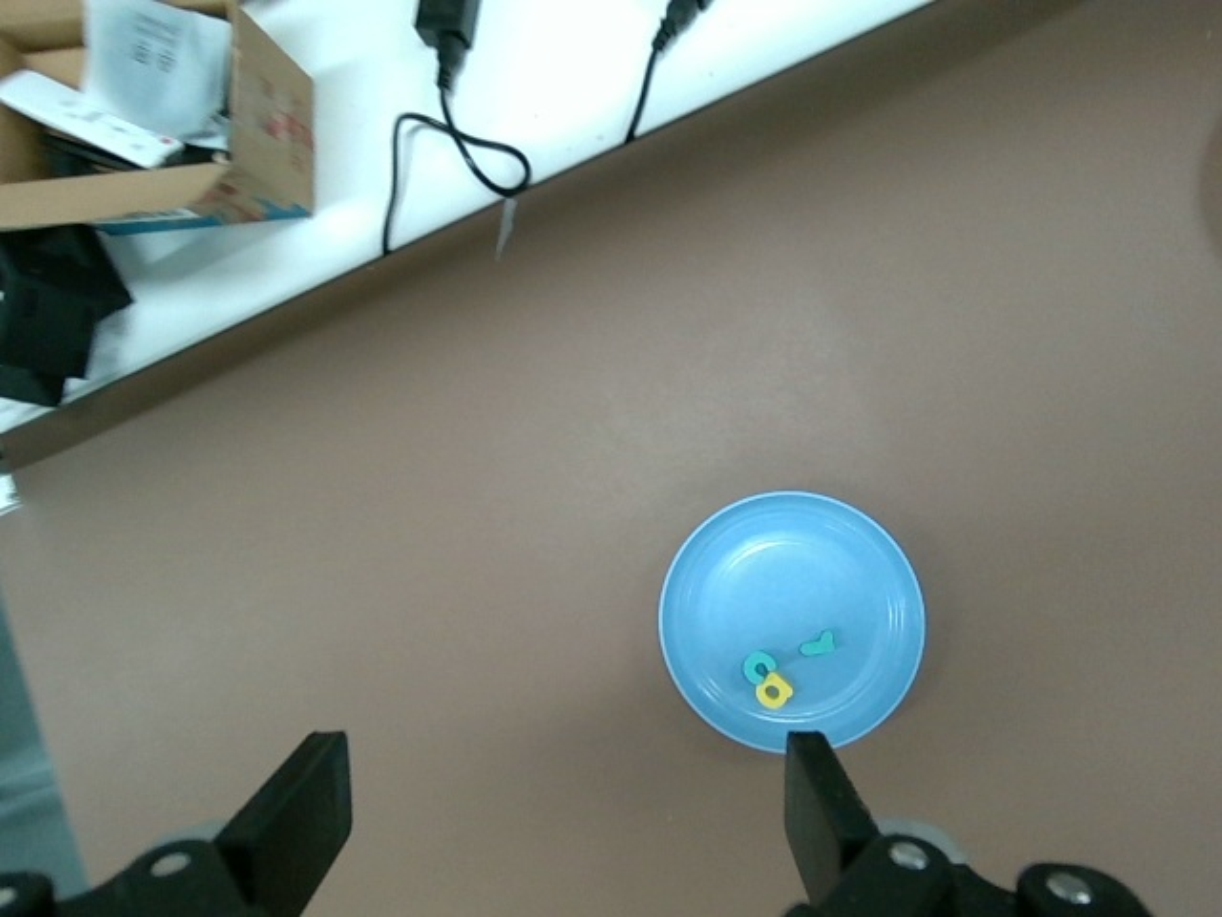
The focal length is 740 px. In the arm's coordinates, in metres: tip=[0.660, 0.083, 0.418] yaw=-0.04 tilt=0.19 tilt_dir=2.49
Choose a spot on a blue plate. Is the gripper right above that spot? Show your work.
Blue plate: pixel (791, 568)
Going straight down, the gripper lands at: (686, 556)
Error right in the picture: about 0.079 m
Error up in the picture: about -0.011 m
Picture right, in the arm's axes = (cos(yaw), sin(yaw)) = (cos(-0.04), sin(-0.04)) = (0.999, -0.040)
Picture up, in the arm's axes = (-sin(yaw), cos(yaw)) = (0.040, 0.999)
Move = error right * picture right + error up * picture up = 0.079 * (0.999, -0.040) + (-0.011) * (0.040, 0.999) = (0.078, -0.014) m
Goal = tip + move = (0.660, 0.083) + (0.078, -0.014) = (0.738, 0.069) m
Length of the move = sqrt(0.078^2 + (-0.014)^2) = 0.079 m
Lined up (within 0.02 m)? 0.079 >= 0.02, so no
